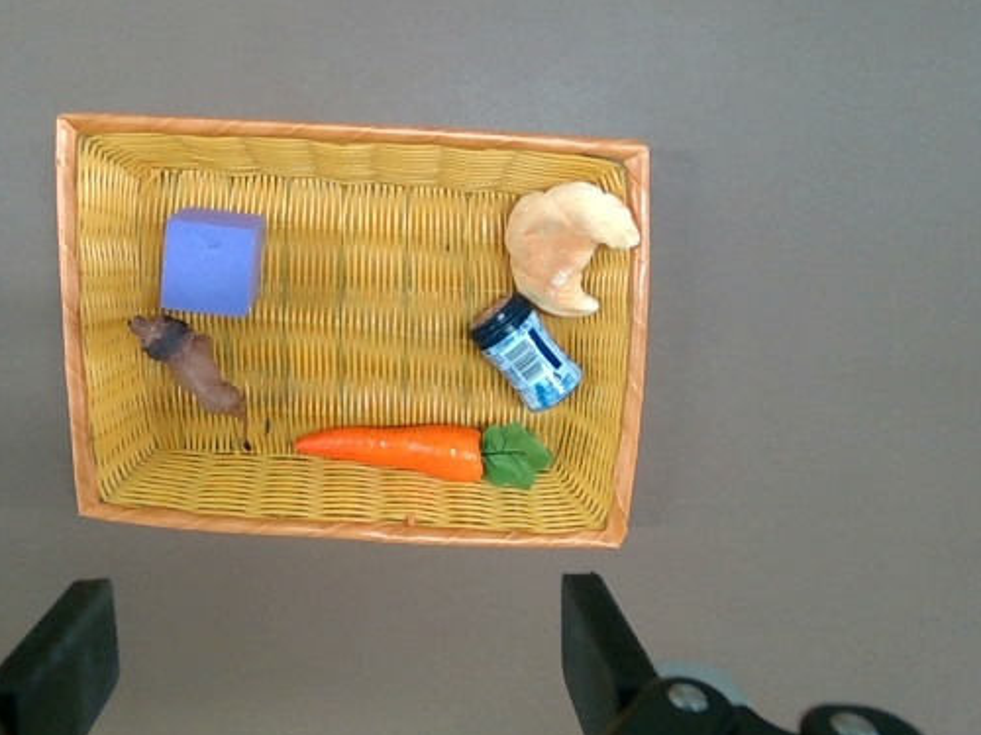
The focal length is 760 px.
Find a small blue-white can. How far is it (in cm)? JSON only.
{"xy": [511, 336], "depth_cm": 54.3}
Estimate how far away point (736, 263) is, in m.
0.569
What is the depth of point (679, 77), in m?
0.551
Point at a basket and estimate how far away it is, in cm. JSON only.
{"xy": [383, 244], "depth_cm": 56.8}
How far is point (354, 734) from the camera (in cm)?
62.9
